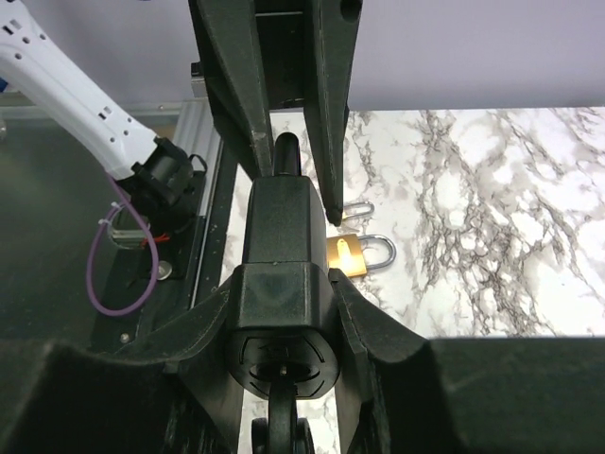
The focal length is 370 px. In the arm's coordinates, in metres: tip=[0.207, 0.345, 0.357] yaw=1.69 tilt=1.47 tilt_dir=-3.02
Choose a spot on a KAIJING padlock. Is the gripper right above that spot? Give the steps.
KAIJING padlock: pixel (345, 254)
Going straight down, the gripper lands at: (289, 278)
Error right in the image ≈ 0.062 m
Error up in the image ≈ 0.197 m
Image right, in the arm's axes = (cos(yaw), sin(yaw)) = (cos(1.69), sin(1.69)) = (-0.119, 0.993)
Image up, in the arm's axes = (-sin(yaw), cos(yaw)) = (-0.993, -0.119)
Move = error right × image right + error up × image up = 0.062 × (-0.119, 0.993) + 0.197 × (-0.993, -0.119) = (-0.203, 0.038) m
New position = tip + move = (0.207, 0.345) + (-0.203, 0.038) = (0.004, 0.383) m
Distance to move = √((-0.203)² + 0.038²) = 0.207 m
Lined up (within 0.02 m)? 0.207 ≥ 0.02, so no
